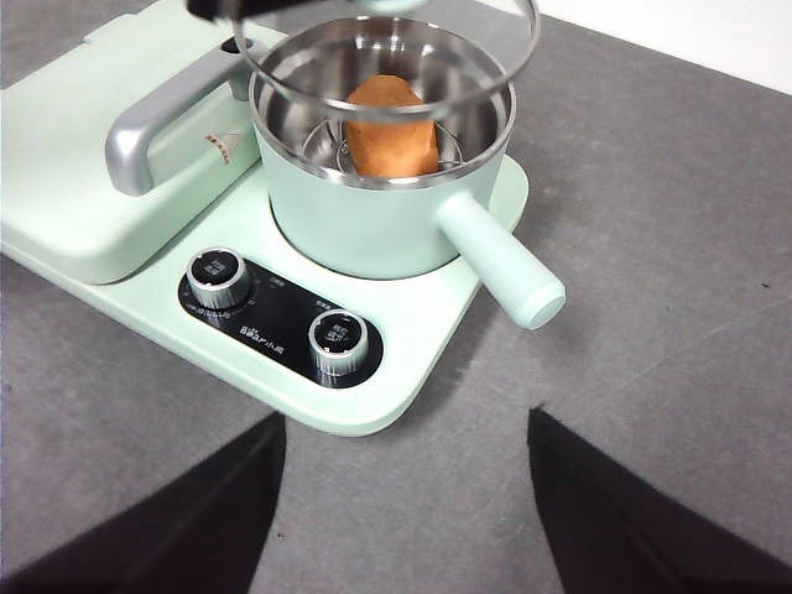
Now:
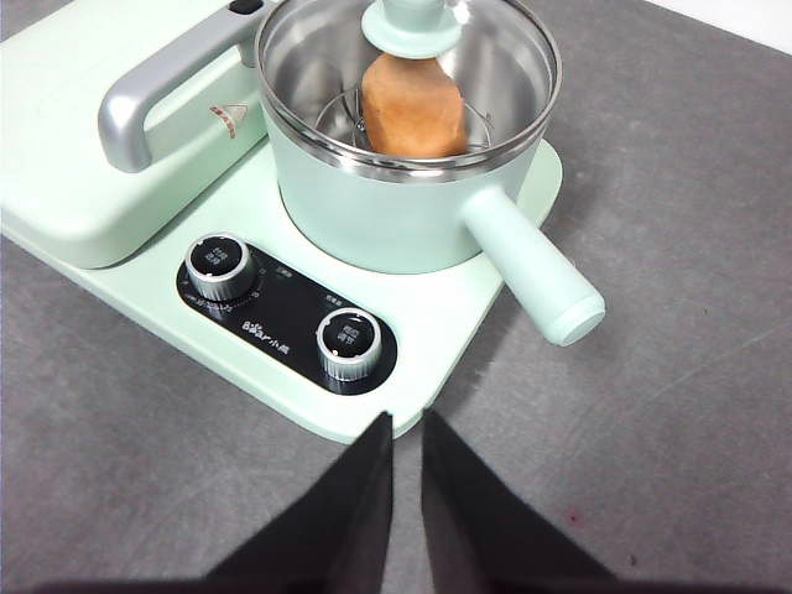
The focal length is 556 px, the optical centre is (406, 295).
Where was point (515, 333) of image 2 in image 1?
[493, 334]
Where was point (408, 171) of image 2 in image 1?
[388, 179]
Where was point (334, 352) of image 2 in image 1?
[326, 348]
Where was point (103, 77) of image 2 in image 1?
[106, 112]
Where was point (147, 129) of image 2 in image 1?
[150, 156]
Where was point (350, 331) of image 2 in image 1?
[339, 329]
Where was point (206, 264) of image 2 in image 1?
[205, 275]
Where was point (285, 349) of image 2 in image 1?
[280, 350]
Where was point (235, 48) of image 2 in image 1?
[227, 84]
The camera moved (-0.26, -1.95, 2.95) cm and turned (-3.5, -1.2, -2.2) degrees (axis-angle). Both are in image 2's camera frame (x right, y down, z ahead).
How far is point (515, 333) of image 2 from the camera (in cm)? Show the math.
In image 1: (493, 334)
Lens distortion: small
Without the rotation = (493, 334) rotated by (3.5, 1.2, 2.2) degrees = (504, 304)
Shift in y = 304 - 333 = -29 px
Pixels from centre = 304 - 295 = 9 px
Depth = (focal length * move down - pixels from centre * move ahead) / shift = (556 * (-1.95) - 9 * 2.95) / (-29) = (-1084.2 - 26.55) / (-29) = -1110.75 / (-29) = 38.3 cm
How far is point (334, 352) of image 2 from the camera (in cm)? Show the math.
In image 1: (326, 348)
Lens distortion: small
Without the rotation = (326, 348) rotated by (3.5, 1.2, 2.2) degrees = (337, 311)
Shift in y = 311 - 352 = -41 px
Pixels from centre = 311 - 295 = 16 px
Depth = (focal length * move down - pixels from centre * move ahead) / shift = (556 * (-1.95) - 16 * 2.95) / (-41) = (-1084.2 - 47.2) / (-41) = -1131.4 / (-41) = 27.6 cm
